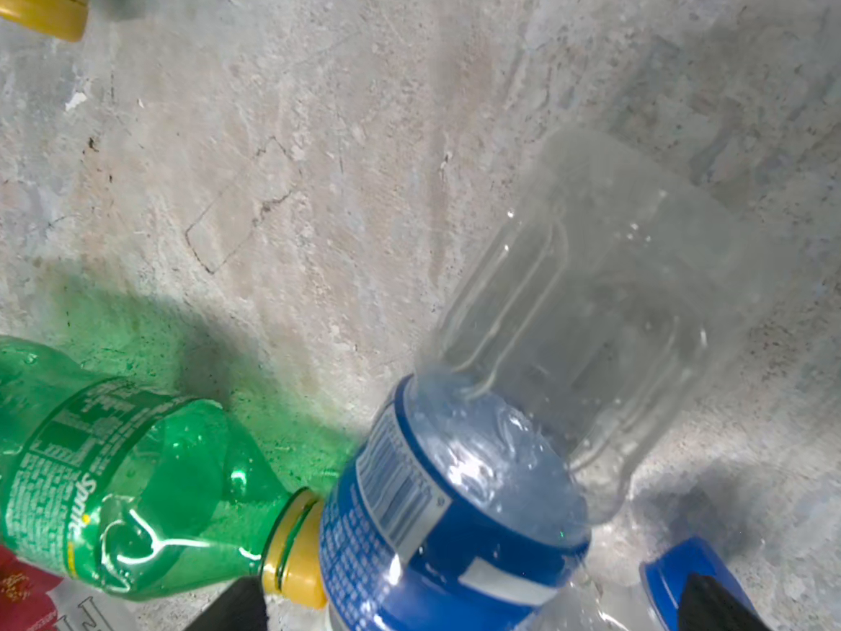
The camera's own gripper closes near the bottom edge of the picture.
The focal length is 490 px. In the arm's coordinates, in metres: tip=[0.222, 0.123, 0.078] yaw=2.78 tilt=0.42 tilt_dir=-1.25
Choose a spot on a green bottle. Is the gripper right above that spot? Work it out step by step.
Green bottle: at (112, 479)
Going straight down, the gripper lands at: (477, 571)
Gap right in the image: about -0.111 m
Gap up in the image: about 0.003 m
Image right, in the arm's axes = (cos(yaw), sin(yaw)) = (cos(2.78), sin(2.78)) = (-0.935, 0.354)
Image up, in the arm's axes = (-sin(yaw), cos(yaw)) = (-0.354, -0.935)
Move = gap right * image right + gap up * image up = -0.111 * (-0.935, 0.354) + 0.003 * (-0.354, -0.935) = (0.103, -0.042) m
Target = tip + move = (0.222, 0.123) + (0.103, -0.042) = (0.325, 0.081) m
Distance to move = sqrt(0.103^2 + (-0.042)^2) = 0.111 m
Lined up (within 0.02 m)? 0.111 >= 0.02, so no
